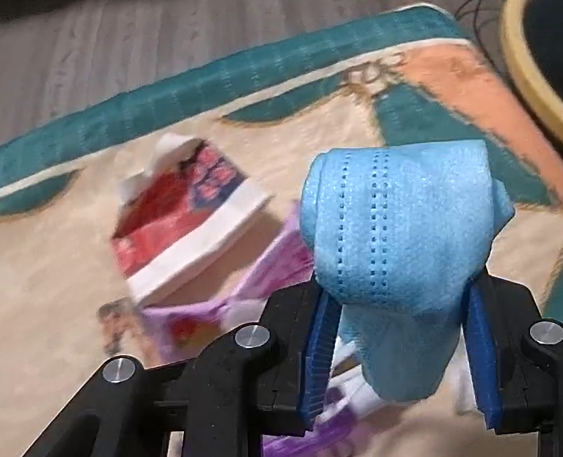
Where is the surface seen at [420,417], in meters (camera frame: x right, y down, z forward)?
(0.066, 0.103, 0.218)

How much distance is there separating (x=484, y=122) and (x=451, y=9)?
51.0 cm

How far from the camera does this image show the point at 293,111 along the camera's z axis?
29.4cm

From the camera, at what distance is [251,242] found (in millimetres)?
268

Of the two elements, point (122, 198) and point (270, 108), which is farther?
point (270, 108)

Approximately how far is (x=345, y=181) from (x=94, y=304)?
22.0 cm

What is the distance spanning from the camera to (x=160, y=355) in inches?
9.03

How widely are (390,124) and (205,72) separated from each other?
0.441 feet

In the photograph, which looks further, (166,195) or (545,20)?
(545,20)

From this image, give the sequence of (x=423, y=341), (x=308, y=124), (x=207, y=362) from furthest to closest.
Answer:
(x=308, y=124), (x=423, y=341), (x=207, y=362)

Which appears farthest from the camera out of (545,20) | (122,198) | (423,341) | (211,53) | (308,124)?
(211,53)

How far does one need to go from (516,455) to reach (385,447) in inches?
2.74

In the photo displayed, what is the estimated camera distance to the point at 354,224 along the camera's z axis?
99 mm

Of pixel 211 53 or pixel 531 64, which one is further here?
pixel 211 53

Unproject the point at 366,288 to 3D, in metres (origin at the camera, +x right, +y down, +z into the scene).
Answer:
(0.018, 0.013, 0.099)

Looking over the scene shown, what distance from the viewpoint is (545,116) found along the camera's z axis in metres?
0.253

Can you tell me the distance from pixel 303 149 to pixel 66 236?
0.566 feet

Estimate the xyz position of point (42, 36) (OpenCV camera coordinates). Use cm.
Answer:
(-47.9, -32.0, 72.0)

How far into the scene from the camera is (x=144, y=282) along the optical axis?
0.251 metres

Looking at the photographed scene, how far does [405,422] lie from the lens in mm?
218

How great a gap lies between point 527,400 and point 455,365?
0.174 metres

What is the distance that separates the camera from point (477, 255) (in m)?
0.098

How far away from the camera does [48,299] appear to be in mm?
268
